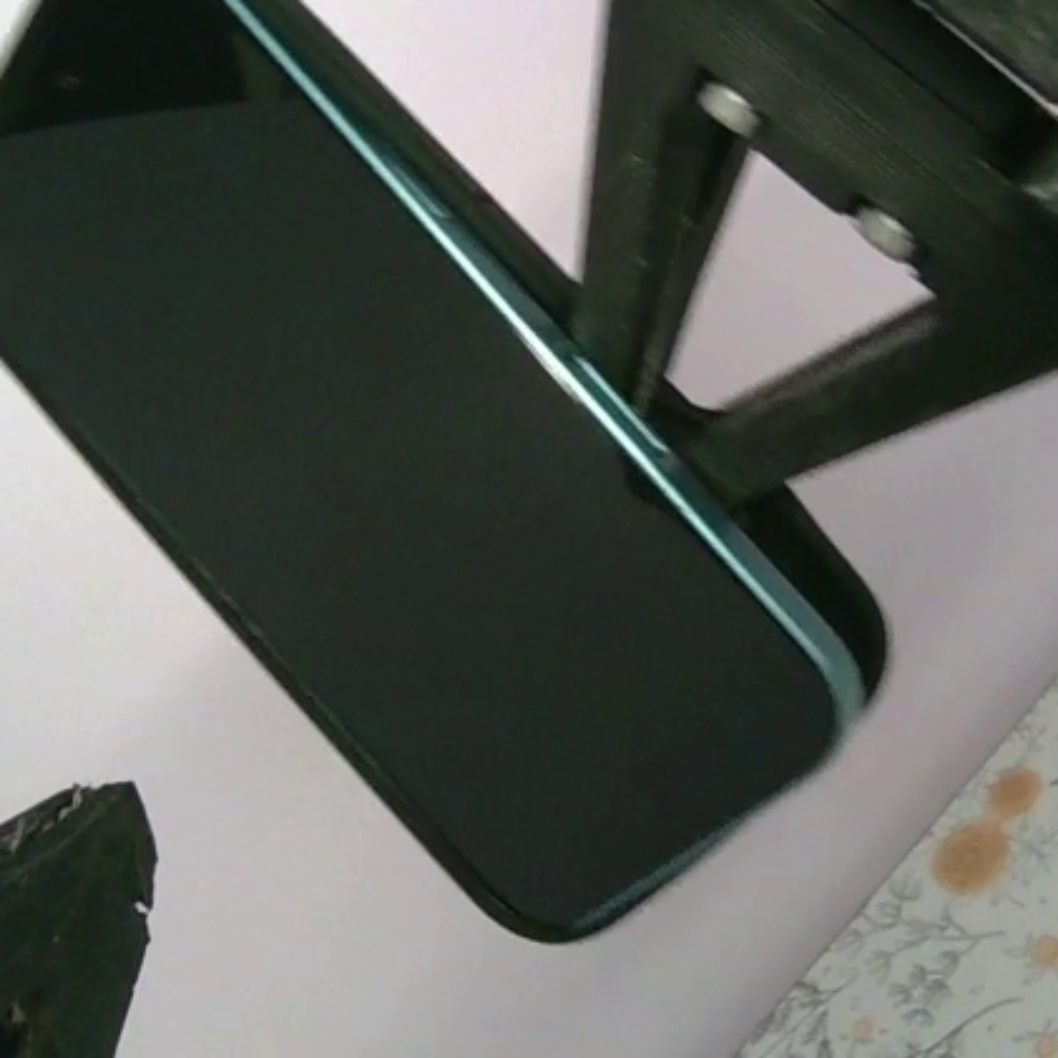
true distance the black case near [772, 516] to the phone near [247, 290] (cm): 7.9
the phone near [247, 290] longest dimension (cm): 14.9
